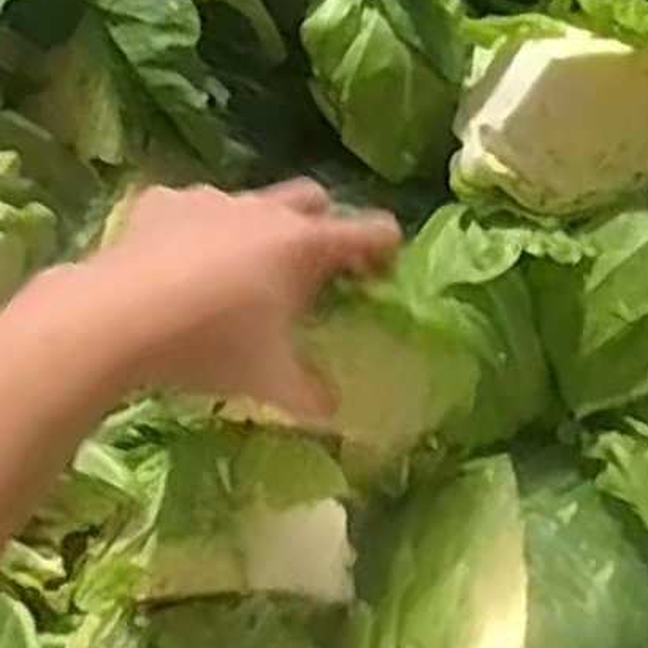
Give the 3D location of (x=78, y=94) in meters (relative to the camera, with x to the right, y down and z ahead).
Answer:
(-0.118, -0.111, 0.608)

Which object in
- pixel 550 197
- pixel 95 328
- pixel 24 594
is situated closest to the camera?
pixel 95 328

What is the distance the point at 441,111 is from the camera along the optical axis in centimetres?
63.9

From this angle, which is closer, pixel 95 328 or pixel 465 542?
pixel 95 328

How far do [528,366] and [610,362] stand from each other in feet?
0.133

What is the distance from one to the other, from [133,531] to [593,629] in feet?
0.733

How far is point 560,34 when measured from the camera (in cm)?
61.3

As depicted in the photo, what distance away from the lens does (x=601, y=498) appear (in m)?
0.641

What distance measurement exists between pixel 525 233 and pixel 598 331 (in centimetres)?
6.2

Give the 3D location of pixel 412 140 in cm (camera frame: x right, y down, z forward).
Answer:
(4.5, -9.4, 64.2)

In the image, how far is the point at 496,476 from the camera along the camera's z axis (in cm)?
59.0

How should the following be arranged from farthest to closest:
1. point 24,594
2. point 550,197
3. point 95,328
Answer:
point 550,197
point 24,594
point 95,328

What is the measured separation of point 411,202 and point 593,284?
0.107m

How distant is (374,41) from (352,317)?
0.582 feet

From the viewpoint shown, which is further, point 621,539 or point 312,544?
point 621,539

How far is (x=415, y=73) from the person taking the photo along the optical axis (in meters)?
0.630

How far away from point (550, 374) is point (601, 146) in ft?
0.383

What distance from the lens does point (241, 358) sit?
1.561ft

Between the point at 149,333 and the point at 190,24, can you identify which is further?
the point at 190,24

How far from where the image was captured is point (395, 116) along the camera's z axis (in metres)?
0.636

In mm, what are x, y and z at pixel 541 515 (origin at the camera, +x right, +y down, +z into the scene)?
(107, 94, 630)

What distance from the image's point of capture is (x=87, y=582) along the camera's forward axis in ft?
1.741

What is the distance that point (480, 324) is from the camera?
60.5 cm
